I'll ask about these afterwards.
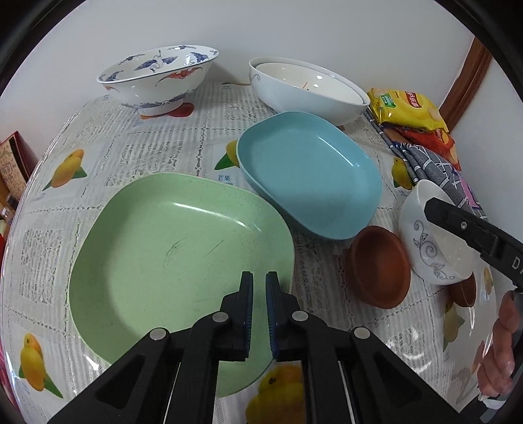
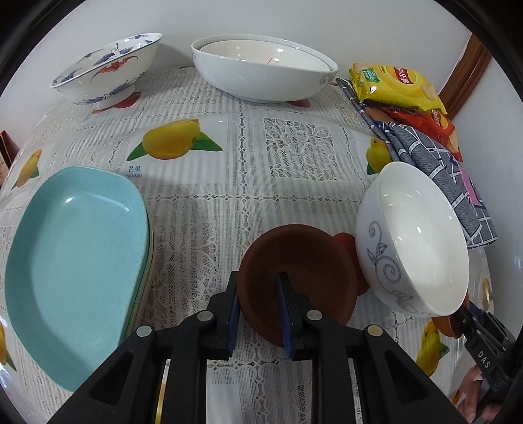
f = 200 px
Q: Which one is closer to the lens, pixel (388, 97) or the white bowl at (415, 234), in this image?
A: Closer: the white bowl at (415, 234)
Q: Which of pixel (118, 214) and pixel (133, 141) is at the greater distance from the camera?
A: Pixel (133, 141) is the more distant one.
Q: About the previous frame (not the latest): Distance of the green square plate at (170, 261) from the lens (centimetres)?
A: 13.6 cm.
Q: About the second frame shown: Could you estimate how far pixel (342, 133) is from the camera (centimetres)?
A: 21.0 cm, roughly.
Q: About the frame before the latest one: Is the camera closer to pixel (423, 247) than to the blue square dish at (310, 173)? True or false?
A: True
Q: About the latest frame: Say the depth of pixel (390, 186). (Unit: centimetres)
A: Approximately 13.0 cm.
